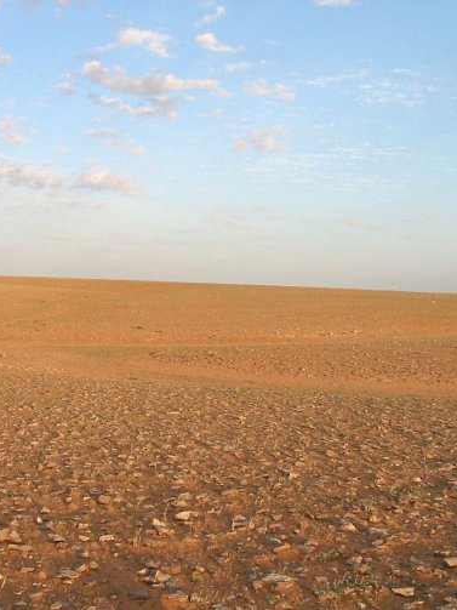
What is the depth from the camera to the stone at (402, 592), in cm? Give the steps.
Opposite edges: (392, 592), (414, 590)
Physical size parallel to the image plane: about 17.6 cm
Size in the image = sqrt((414 - 392)^2 + (592 - 590)^2) = 22 px
Focal length: about 700 px
Distance from the camera = focal length * physical size / size in the image = 700 * 17.6 / 22 = 560.0 cm
